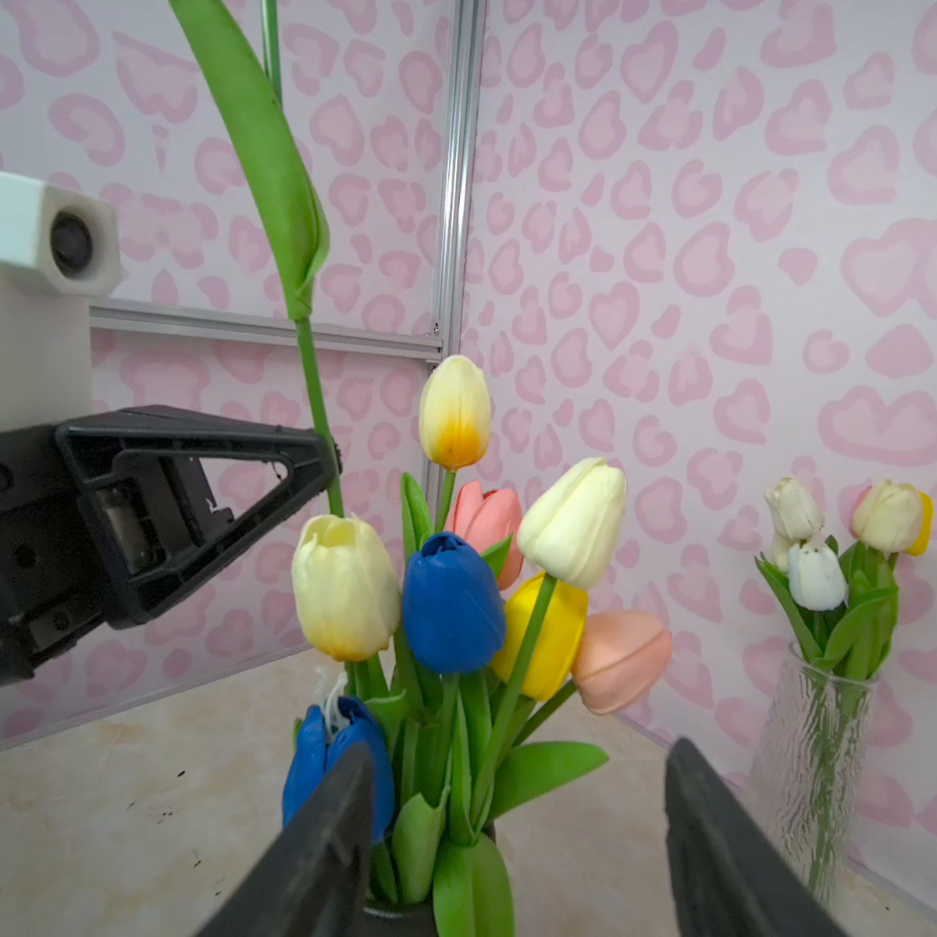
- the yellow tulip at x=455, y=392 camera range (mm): 217
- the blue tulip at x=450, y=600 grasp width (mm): 32
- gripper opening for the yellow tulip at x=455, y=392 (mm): 31
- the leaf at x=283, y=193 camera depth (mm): 160
